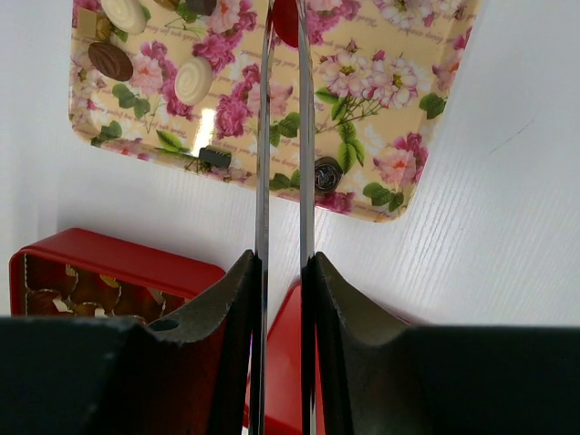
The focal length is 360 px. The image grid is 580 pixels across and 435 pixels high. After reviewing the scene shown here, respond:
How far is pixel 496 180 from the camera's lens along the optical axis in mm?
276

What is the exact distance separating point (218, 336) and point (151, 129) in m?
0.279

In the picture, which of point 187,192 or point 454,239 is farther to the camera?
point 187,192

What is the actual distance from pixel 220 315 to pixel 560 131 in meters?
0.291

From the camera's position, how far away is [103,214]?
0.342 metres

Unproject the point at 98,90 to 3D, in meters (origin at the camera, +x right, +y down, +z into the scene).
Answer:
(-0.166, -0.109, 0.306)

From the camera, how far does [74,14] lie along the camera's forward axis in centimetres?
27.7

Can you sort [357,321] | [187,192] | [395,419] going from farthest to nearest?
1. [187,192]
2. [357,321]
3. [395,419]

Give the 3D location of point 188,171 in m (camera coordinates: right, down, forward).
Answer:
(-0.085, -0.038, 0.298)

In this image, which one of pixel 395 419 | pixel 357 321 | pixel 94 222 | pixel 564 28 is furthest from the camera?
pixel 94 222

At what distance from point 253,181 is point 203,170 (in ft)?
0.139

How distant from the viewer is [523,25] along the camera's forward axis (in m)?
0.245

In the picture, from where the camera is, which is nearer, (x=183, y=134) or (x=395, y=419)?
(x=395, y=419)

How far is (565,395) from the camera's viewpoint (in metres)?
0.030

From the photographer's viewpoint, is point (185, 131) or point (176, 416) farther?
point (185, 131)

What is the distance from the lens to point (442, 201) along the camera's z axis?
0.287 meters

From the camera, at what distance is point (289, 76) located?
10.85 inches

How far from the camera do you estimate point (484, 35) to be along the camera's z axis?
25.0 cm

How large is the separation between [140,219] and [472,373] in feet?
1.127

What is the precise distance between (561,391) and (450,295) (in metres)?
0.305

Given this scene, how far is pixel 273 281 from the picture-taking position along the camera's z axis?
332 mm

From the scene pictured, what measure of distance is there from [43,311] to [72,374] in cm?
38.8

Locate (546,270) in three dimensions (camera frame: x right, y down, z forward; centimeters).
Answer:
(21.0, 4.3, 28.8)
